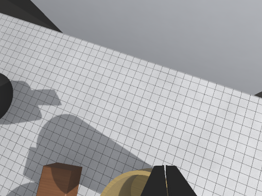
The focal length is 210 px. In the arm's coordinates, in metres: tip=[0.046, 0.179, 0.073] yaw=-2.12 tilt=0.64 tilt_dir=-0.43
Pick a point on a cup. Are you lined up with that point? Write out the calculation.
Cup: at (123, 195)
Going straight down, the gripper lands at: (165, 153)
Offset right in the image ≈ -0.042 m
Offset up in the image ≈ -0.036 m
Image right, in the arm's axes = (cos(yaw), sin(yaw)) = (cos(-2.12), sin(-2.12)) = (-0.522, -0.853)
Image up, in the arm's axes = (-sin(yaw), cos(yaw)) = (0.853, -0.522)
Move = offset right * image right + offset up * image up = -0.042 * (-0.522, -0.853) + (-0.036) * (0.853, -0.522) = (-0.009, 0.055) m
Goal = tip + move = (0.046, 0.179) + (-0.009, 0.055) = (0.037, 0.234) m
Distance to move = sqrt((-0.009)^2 + 0.055^2) = 0.056 m
Lined up (within 0.02 m)? 0.056 >= 0.02, so no
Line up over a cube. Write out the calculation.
Cube: at (59, 183)
Going straight down, the gripper lands at: (165, 153)
Offset right in the image ≈ -0.110 m
Offset up in the image ≈ -0.026 m
Image right, in the arm's axes = (cos(yaw), sin(yaw)) = (cos(-2.12), sin(-2.12)) = (-0.522, -0.853)
Image up, in the arm's axes = (-sin(yaw), cos(yaw)) = (0.853, -0.522)
Move = offset right * image right + offset up * image up = -0.110 * (-0.522, -0.853) + (-0.026) * (0.853, -0.522) = (0.035, 0.107) m
Goal = tip + move = (0.046, 0.179) + (0.035, 0.107) = (0.081, 0.286) m
Distance to move = sqrt(0.035^2 + 0.107^2) = 0.113 m
Lined up to begin with (within 0.02 m)? 0.113 >= 0.02, so no
